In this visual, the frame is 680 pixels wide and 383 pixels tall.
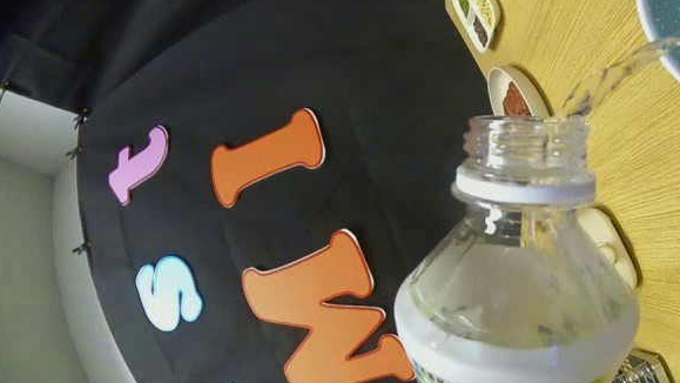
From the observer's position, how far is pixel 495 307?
0.07 m

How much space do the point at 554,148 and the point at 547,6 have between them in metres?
0.43

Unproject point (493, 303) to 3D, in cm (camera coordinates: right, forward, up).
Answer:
(3.1, 7.2, -2.7)

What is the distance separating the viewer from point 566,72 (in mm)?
392

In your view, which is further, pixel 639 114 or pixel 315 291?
pixel 315 291

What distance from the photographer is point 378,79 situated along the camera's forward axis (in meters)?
0.81

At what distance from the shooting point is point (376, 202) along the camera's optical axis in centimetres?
74.5

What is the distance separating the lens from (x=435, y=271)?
0.286ft

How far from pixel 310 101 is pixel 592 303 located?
83.4cm

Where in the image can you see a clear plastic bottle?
(518, 314)

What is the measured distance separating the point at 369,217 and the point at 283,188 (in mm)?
207

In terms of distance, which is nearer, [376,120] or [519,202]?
[519,202]

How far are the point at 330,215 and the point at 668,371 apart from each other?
2.214 ft

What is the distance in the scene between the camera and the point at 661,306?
1.104ft

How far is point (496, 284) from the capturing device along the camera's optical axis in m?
0.07

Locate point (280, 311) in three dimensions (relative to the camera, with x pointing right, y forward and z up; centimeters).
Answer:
(-14.2, 77.4, -27.4)

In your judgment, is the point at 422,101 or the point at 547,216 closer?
the point at 547,216

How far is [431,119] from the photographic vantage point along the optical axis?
745 mm
